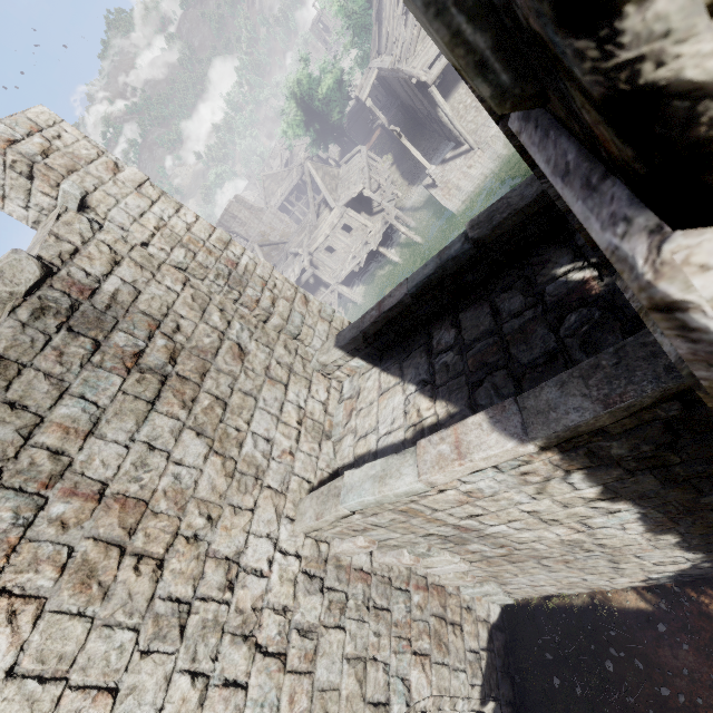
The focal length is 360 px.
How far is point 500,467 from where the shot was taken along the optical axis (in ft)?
11.1

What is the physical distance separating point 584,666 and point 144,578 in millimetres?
7485

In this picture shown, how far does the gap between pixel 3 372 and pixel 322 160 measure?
56566 mm

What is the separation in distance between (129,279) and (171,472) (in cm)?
309

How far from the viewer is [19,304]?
4449mm

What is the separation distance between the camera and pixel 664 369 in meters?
2.39

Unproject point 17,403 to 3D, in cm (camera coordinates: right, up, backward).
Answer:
(-382, -53, -401)

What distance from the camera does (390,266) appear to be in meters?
27.8

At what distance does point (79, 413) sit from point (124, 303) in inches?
70.8

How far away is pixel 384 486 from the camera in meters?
4.02

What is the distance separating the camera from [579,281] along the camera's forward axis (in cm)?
425

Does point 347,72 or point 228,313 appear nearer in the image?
point 228,313

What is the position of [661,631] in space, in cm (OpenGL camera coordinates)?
(495, -446, -579)

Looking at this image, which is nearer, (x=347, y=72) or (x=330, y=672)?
(x=330, y=672)

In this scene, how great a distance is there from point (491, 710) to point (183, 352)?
835 cm

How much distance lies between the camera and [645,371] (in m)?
2.48

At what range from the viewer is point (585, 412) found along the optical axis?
8.85 feet

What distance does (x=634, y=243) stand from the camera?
44cm

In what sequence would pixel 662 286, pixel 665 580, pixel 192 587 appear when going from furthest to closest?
1. pixel 665 580
2. pixel 192 587
3. pixel 662 286

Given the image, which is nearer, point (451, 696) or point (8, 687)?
point (8, 687)

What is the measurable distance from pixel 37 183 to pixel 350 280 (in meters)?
26.9

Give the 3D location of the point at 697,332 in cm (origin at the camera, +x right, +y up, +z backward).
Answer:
(42, 3, -44)

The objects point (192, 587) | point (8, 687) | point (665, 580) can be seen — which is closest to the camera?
point (8, 687)
